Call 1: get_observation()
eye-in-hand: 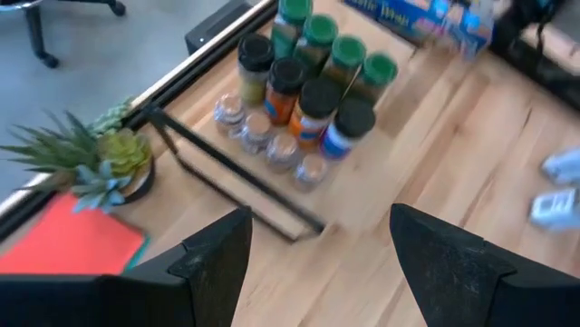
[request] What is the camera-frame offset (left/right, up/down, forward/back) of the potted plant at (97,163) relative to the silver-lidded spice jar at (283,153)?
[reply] 0.217 m left / 0.011 m down / 0.016 m back
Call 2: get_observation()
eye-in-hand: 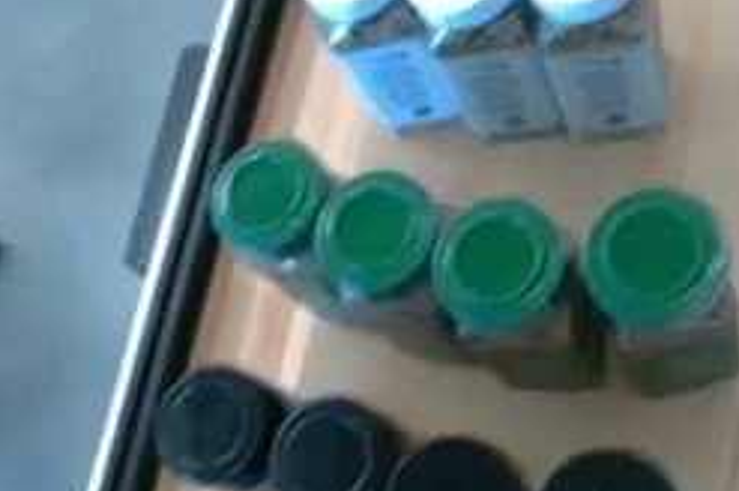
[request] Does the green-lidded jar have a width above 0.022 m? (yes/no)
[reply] Yes
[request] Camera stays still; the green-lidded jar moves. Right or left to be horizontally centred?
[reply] Left
